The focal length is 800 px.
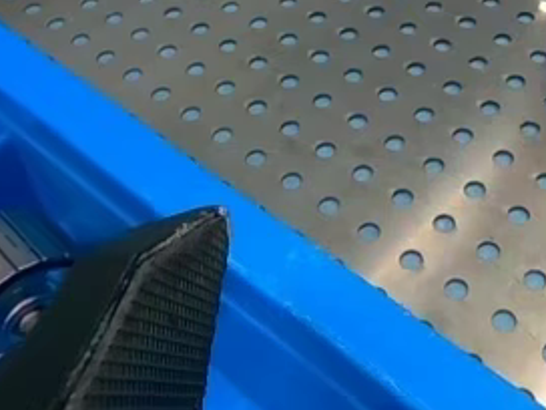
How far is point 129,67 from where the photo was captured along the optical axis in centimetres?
29.5

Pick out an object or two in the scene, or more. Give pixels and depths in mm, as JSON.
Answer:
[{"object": "steel tray", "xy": [271, 9], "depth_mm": 306}]

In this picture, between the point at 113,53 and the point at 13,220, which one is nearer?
the point at 13,220

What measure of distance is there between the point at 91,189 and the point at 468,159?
0.379ft

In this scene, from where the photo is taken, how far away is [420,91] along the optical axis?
0.872 ft

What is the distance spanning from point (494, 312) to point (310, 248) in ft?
0.261

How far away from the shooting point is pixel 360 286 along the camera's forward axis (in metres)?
0.143

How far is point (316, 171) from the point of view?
0.811 ft

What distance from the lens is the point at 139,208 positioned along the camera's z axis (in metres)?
0.169

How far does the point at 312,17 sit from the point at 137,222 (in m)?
0.156

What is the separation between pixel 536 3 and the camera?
29.0cm

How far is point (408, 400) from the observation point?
0.128 metres

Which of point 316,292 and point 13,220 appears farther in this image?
point 13,220

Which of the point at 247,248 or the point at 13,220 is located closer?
the point at 247,248

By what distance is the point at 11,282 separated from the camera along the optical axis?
0.185 m

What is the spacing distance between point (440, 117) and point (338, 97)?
1.42 inches

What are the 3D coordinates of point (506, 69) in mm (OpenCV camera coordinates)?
(82, -48, 267)

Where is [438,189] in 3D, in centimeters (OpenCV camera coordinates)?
(5.0, -0.4, 23.5)
